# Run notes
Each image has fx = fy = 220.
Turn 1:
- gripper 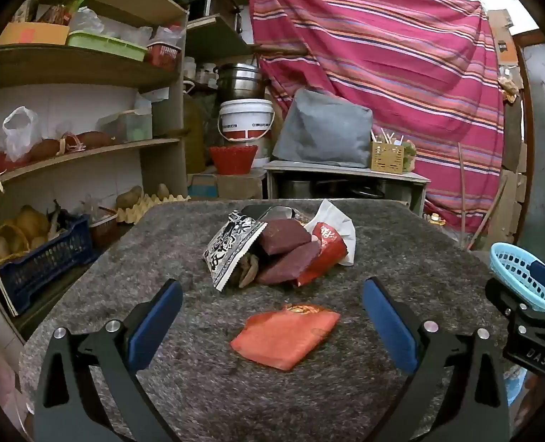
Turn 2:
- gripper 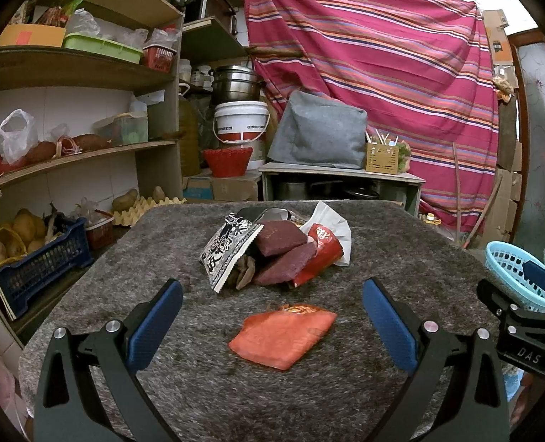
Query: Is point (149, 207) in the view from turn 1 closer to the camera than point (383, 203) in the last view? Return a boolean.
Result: false
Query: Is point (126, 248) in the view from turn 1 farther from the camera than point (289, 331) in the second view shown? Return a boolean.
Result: true
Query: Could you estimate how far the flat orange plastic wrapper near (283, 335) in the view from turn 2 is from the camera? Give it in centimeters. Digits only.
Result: 18.3
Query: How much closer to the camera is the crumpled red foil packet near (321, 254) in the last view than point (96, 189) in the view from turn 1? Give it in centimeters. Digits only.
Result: 38.6
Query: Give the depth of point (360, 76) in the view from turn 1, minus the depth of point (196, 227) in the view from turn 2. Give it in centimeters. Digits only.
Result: 53.8
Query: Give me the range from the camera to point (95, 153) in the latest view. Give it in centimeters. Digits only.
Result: 42.4
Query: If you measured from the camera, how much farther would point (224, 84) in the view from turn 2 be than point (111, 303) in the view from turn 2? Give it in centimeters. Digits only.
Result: 75.8
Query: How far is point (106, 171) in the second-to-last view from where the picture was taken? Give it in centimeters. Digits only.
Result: 69.7
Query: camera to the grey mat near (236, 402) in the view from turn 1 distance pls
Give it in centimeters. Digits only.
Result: 12.7
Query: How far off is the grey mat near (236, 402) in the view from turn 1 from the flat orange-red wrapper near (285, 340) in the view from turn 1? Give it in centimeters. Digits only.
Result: 7.2
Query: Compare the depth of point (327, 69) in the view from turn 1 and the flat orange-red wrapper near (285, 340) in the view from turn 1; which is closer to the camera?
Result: flat orange-red wrapper near (285, 340) in the view from turn 1
